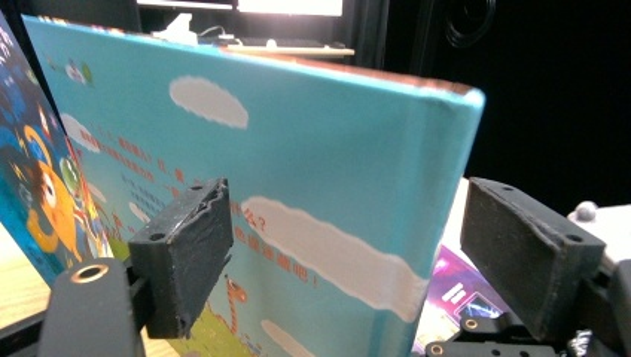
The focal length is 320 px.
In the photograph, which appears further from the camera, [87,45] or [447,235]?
[447,235]

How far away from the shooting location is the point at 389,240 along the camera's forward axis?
84mm

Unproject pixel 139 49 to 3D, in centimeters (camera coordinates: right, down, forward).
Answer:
(-7.0, -5.1, 12.7)

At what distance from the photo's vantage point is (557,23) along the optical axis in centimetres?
112.6

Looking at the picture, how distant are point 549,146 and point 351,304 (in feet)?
4.62

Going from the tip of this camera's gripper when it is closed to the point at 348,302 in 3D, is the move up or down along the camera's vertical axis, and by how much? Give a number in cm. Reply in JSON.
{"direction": "down", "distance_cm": 3.2}

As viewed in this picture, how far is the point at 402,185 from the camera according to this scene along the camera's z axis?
0.249 ft

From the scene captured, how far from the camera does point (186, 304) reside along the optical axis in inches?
2.84

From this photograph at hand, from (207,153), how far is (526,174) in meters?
1.47

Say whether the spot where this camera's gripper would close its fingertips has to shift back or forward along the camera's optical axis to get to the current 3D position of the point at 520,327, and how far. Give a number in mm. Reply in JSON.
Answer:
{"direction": "forward", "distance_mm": 29}

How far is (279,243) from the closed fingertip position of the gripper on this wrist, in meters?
0.03

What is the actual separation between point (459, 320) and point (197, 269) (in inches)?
10.54

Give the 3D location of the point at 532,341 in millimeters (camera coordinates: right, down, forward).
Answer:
(93, 70, 138)

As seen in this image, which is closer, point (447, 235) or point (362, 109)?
point (362, 109)

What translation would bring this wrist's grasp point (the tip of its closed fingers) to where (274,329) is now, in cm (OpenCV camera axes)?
(-2.8, 6.0, 3.0)

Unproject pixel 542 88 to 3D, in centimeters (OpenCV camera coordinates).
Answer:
(84.3, -33.9, 119.5)

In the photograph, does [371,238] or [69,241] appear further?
[69,241]

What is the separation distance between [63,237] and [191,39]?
1.37 m

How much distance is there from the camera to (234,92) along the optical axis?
3.98 inches

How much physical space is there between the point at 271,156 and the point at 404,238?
1.84 inches

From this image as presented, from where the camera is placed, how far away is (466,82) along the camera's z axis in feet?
4.79

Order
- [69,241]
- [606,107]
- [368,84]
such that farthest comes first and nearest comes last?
[606,107] > [69,241] > [368,84]

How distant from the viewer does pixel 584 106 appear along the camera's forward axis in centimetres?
109.2

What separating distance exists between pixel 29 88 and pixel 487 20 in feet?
5.01

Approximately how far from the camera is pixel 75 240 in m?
0.28

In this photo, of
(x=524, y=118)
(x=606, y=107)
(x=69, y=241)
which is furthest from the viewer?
(x=524, y=118)

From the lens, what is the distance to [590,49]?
41.62 inches
